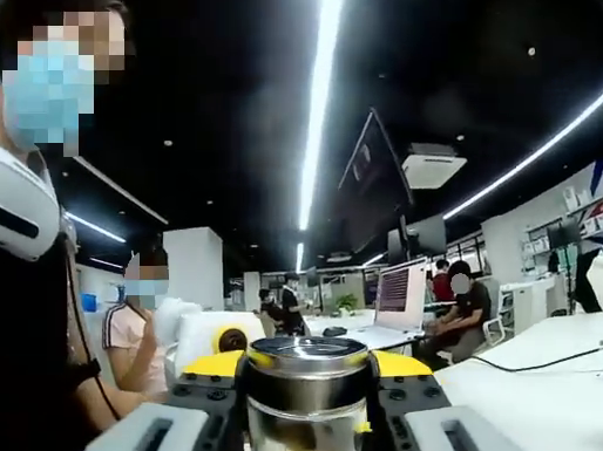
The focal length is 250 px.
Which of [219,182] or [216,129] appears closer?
[216,129]

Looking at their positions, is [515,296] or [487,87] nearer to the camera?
[487,87]

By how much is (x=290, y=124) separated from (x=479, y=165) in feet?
9.621

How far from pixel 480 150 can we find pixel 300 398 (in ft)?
12.517

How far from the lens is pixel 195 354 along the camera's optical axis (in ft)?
0.409

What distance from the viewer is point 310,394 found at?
0.235ft

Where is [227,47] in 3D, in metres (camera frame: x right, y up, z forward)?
(-0.564, 1.363, 1.454)

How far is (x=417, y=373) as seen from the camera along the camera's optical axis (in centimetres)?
7.4

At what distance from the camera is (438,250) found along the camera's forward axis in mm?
1722

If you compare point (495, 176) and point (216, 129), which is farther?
point (495, 176)

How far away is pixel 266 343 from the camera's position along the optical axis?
3.80 inches

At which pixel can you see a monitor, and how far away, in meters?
(401,293), 0.791 meters

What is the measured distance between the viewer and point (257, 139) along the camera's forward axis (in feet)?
8.489

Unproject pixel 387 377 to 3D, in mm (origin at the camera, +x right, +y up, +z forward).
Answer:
(32, -56, 74)

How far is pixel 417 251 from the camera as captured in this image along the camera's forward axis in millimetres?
1881

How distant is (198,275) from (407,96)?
4580 mm

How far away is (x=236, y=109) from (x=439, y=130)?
7.415 ft

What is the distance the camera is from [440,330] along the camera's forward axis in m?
1.718
